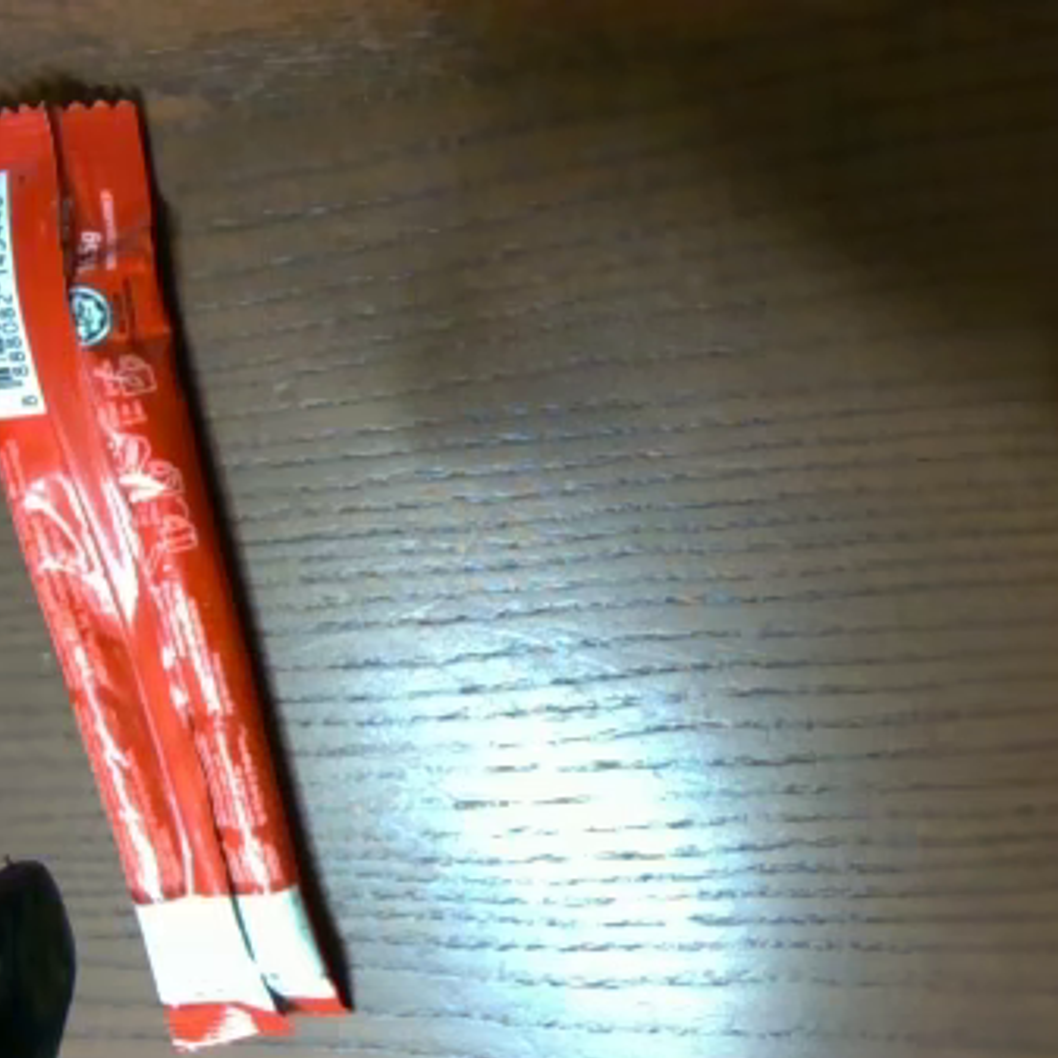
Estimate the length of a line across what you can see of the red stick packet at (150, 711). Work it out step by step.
Real size ≈ 15.3 cm
Endpoints: (13, 111), (226, 1041)
Size in pixels = √((226 - 13)² + (1041 - 111)²) = 954 px
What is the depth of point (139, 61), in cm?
13.7
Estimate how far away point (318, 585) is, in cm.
15.9
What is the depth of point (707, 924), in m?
0.170
